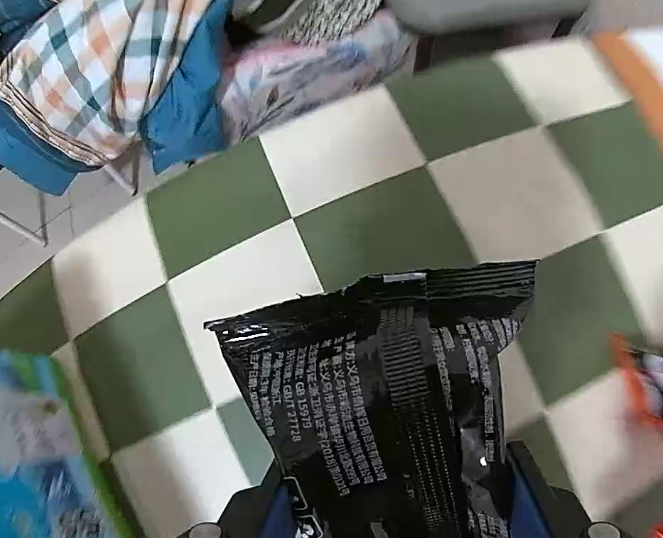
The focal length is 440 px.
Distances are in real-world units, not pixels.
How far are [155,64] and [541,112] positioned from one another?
1.939ft

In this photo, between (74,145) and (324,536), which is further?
(74,145)

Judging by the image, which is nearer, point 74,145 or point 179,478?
point 179,478

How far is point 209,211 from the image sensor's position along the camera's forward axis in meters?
0.240

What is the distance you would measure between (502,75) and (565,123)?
0.163 feet

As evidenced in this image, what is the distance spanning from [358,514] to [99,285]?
216mm

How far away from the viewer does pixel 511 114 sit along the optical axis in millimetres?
234

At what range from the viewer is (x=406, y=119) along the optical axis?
23.9 cm

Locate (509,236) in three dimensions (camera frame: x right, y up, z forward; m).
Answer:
(0.093, 0.019, 0.217)

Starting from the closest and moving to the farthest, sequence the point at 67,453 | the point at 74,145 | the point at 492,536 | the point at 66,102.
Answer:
the point at 492,536
the point at 67,453
the point at 66,102
the point at 74,145

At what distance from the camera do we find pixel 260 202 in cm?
23.7

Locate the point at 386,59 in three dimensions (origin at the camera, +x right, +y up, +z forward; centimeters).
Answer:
(9.1, 41.3, 77.7)

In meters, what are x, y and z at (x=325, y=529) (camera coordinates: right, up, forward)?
(-0.003, -0.063, 0.093)

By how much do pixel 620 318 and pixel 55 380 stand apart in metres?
0.329

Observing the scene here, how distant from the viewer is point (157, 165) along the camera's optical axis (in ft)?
2.741

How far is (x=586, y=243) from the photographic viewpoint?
0.212 metres

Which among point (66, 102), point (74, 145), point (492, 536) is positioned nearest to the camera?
point (492, 536)

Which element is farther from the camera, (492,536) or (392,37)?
(392,37)

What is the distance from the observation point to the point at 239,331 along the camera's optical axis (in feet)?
0.308

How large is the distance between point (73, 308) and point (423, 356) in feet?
0.776

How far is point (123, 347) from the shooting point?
0.753 ft

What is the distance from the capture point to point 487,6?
62.3cm

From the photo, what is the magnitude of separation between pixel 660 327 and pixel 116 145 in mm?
812
